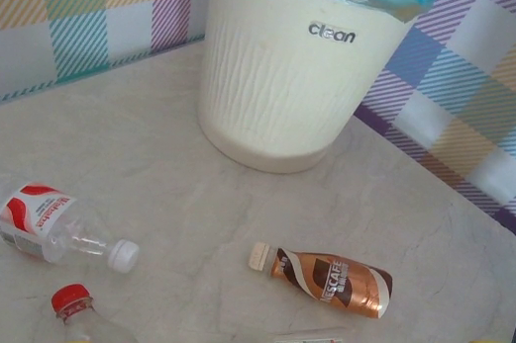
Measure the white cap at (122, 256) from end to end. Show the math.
True size ~ 3.1 cm
Edges: (116, 269), (130, 241)
Size in the image = sqrt((130 - 116)**2 + (269 - 241)**2) = 31 px
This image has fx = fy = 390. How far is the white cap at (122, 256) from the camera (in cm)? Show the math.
Distance = focal length * true size / size in the image = 390 * 3.1 / 31 = 39.0 cm
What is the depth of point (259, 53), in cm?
42.8
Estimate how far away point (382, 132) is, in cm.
79.9
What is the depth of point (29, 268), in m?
0.387
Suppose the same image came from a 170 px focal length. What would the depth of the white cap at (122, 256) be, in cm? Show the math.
Distance = focal length * true size / size in the image = 170 * 3.1 / 31 = 17.0 cm
